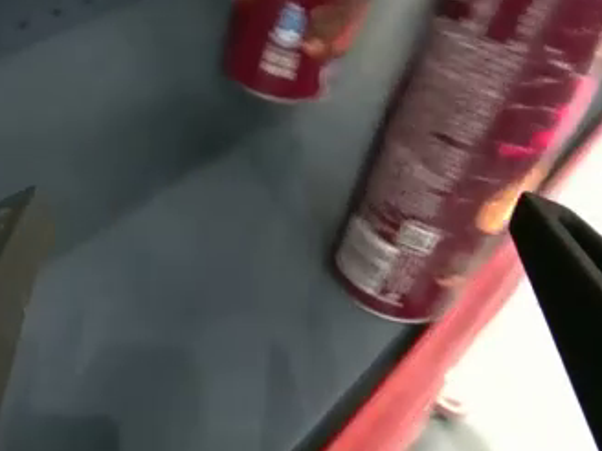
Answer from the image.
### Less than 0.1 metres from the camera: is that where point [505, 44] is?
nope

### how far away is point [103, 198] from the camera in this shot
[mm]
285 millimetres.

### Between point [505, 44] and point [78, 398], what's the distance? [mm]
approx 195 millimetres

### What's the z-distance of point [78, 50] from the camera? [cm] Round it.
Looks like 37 centimetres.

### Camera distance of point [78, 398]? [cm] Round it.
The camera is 22 centimetres from point [78, 398].

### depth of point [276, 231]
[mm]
I'd say 289 millimetres.

